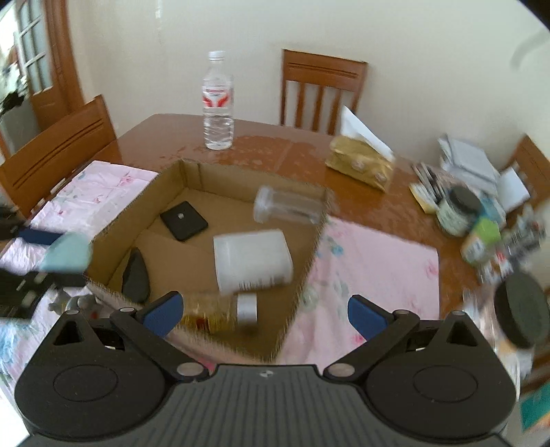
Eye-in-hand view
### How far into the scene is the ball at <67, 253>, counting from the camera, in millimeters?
164 mm

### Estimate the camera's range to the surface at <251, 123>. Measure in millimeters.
633 mm

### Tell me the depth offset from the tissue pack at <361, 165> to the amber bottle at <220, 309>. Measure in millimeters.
-211 mm

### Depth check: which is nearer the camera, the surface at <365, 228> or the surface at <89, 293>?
the surface at <89, 293>

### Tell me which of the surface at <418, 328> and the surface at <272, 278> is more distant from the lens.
the surface at <272, 278>

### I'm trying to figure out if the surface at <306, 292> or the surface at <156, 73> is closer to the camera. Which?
the surface at <306, 292>

